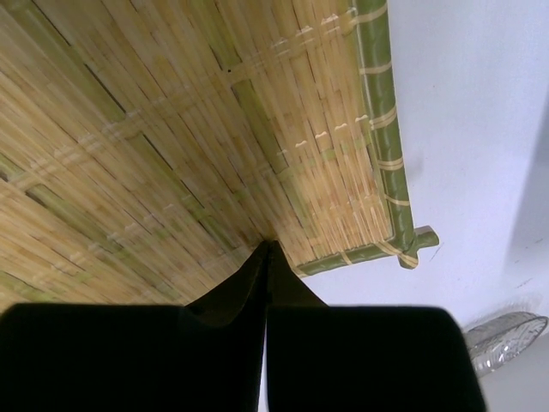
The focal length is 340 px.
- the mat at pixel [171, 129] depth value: 0.103 meters
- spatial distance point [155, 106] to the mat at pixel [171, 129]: 0.008 meters
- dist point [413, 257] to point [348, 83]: 0.121 meters
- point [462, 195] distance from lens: 0.183 meters
